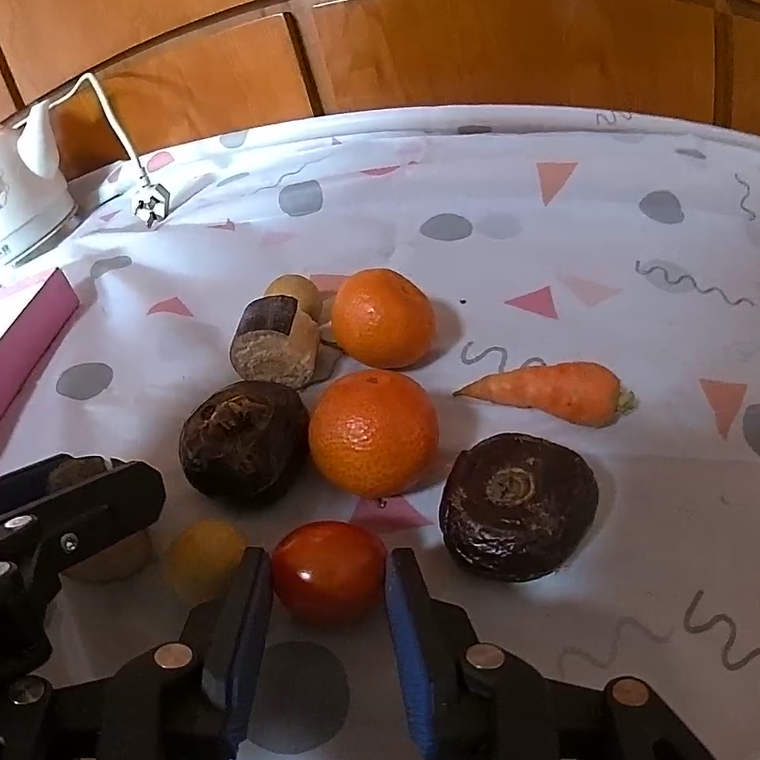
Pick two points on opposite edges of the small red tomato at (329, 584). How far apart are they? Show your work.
Real span ≈ 2.6 cm
Edges: (329, 520), (329, 625)
Span in pixels = 625 - 520 = 105 px
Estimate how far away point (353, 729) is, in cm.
10.2
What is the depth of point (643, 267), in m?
0.200
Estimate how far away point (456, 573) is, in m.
0.126
